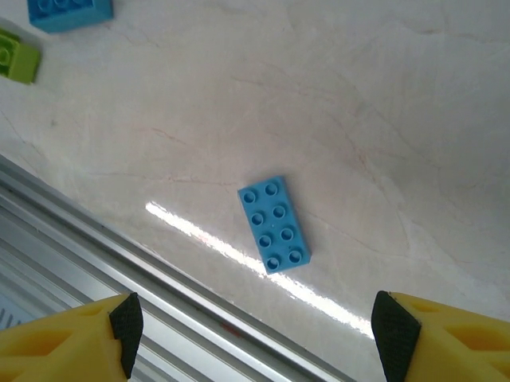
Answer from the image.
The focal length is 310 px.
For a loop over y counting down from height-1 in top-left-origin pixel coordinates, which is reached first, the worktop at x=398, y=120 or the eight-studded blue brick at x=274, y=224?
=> the eight-studded blue brick
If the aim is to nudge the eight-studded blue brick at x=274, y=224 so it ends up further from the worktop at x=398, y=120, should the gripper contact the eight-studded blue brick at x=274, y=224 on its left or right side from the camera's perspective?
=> right
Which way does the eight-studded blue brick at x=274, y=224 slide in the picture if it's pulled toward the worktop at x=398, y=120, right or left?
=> right
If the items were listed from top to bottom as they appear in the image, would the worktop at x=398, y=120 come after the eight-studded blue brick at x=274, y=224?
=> no
